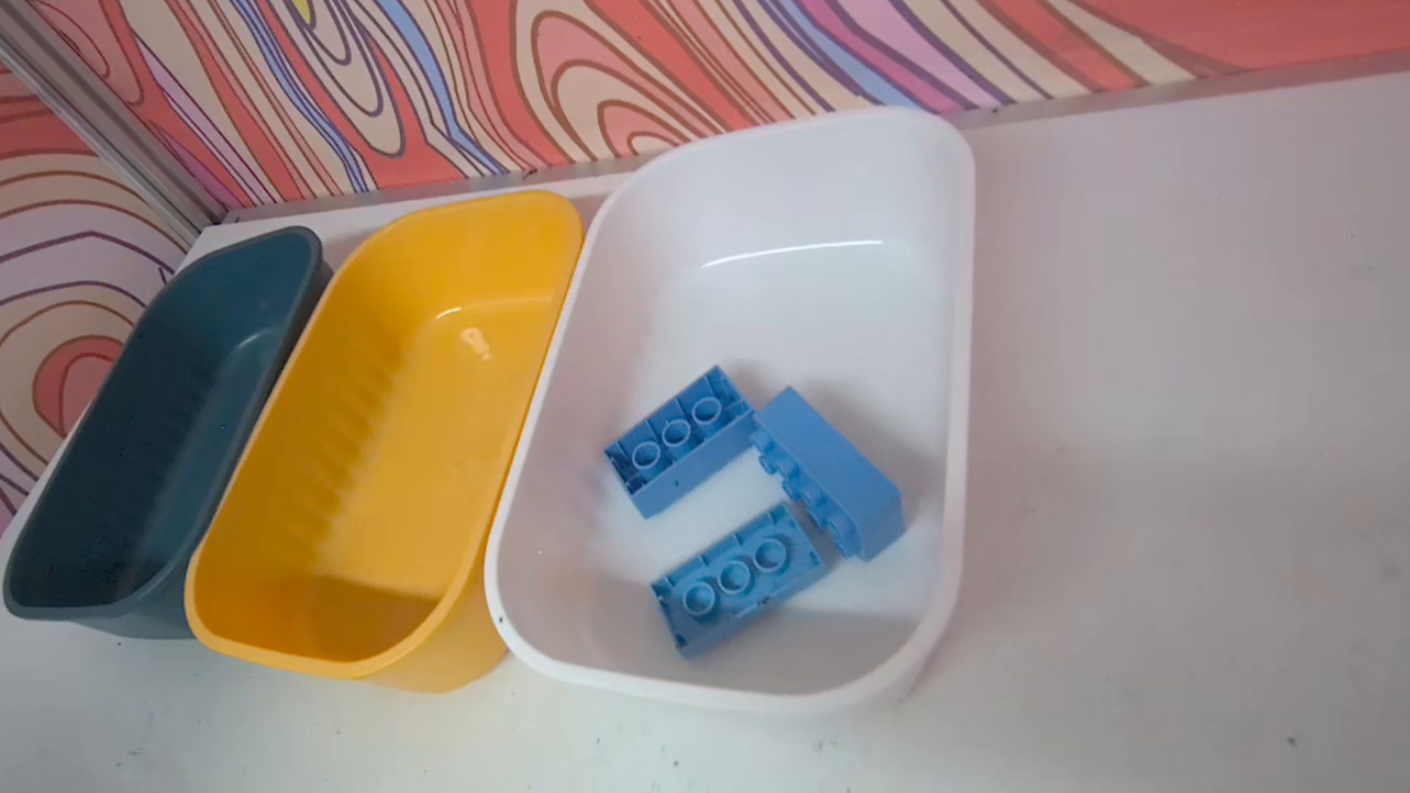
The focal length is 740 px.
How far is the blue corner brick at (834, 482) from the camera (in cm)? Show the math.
Physical size ≈ 6.7 cm
Endpoints: (764, 408), (890, 542)
Size in pixels = √((890 − 764)² + (542 − 408)²) = 184 px
Distance from the camera = focal length × physical size / size in pixels = 740 × 6.7 / 184 = 26.9 cm
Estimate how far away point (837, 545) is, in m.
0.271
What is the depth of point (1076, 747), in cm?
23.4
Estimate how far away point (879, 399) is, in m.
0.316
